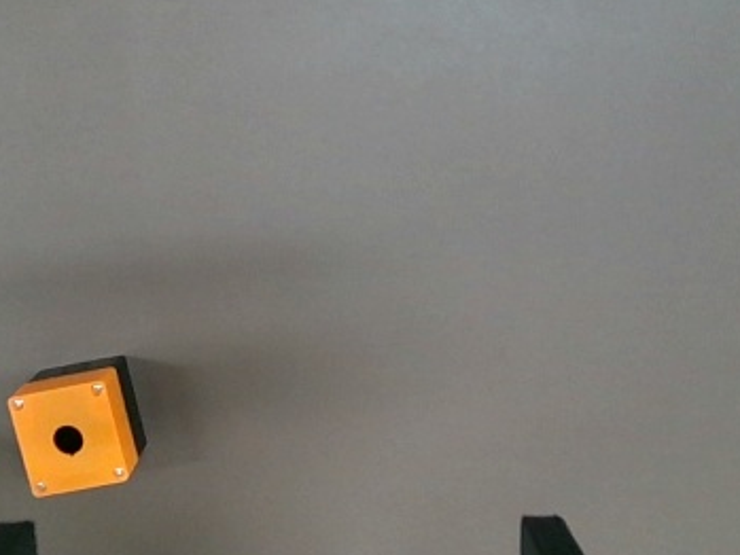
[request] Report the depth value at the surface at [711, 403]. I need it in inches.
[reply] 26.2 inches.
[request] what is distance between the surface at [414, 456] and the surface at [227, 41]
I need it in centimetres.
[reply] 35.3 centimetres.
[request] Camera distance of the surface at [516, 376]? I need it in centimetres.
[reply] 65.3 centimetres.
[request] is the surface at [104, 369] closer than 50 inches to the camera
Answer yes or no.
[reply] Yes.
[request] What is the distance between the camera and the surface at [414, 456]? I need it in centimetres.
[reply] 66.4 centimetres.
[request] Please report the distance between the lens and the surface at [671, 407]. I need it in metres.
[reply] 0.664 metres.
